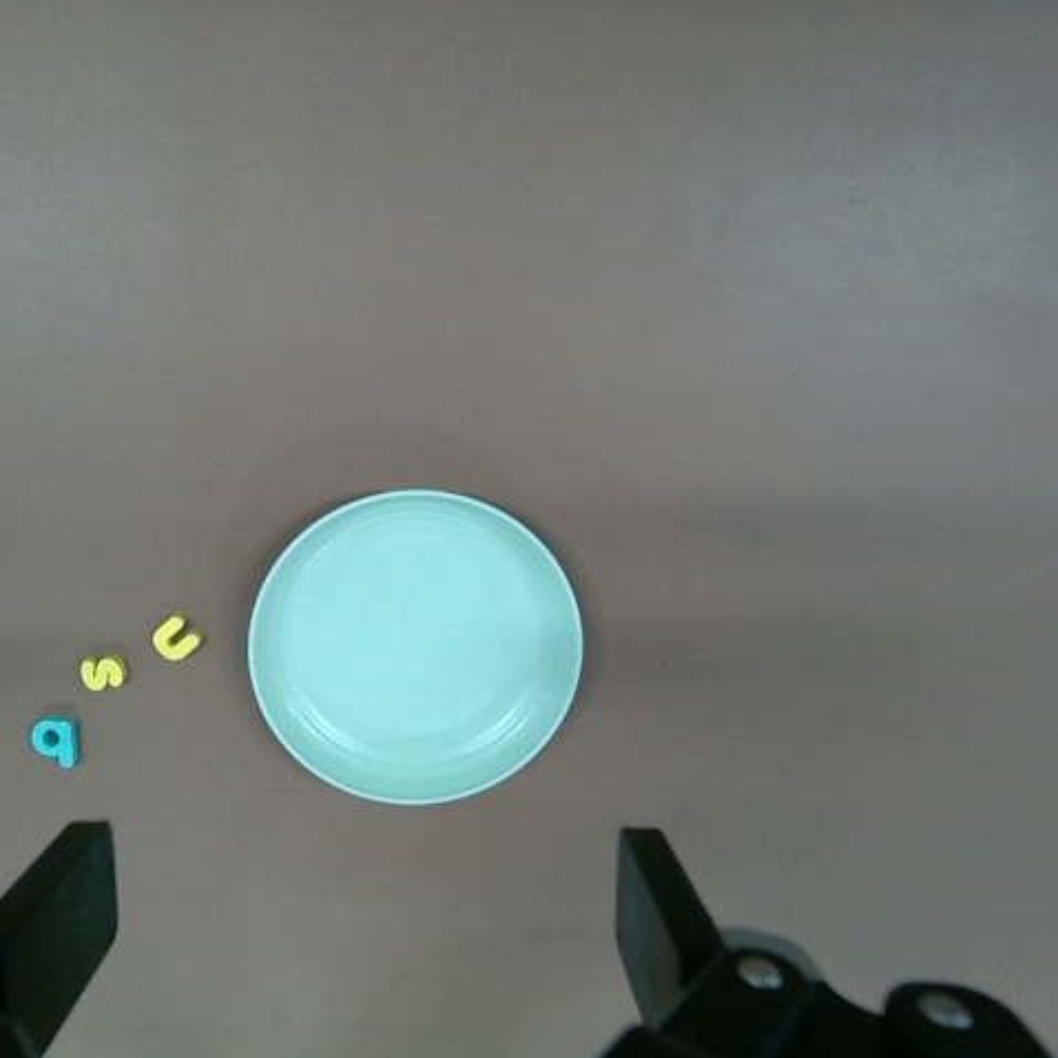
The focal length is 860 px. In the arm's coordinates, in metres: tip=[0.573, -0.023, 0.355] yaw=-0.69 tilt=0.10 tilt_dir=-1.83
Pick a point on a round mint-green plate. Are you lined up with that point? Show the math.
Round mint-green plate: pixel (417, 625)
Spot straight below the gripper: (381, 516)
Offset right in the image ≈ 0.020 m
Offset up in the image ≈ -0.069 m
Image right, in the arm's axes = (cos(yaw), sin(yaw)) = (cos(-0.69), sin(-0.69)) = (0.771, -0.637)
Image up, in the arm's axes = (-sin(yaw), cos(yaw)) = (0.637, 0.771)
Move = offset right * image right + offset up * image up = 0.020 * (0.771, -0.637) + (-0.069) * (0.637, 0.771) = (-0.029, -0.066) m
New position = tip + move = (0.573, -0.023) + (-0.029, -0.066) = (0.544, -0.089) m
Distance to move = sqrt((-0.029)^2 + (-0.066)^2) = 0.072 m
Lined up (within 0.02 m)? 0.072 >= 0.02, so no
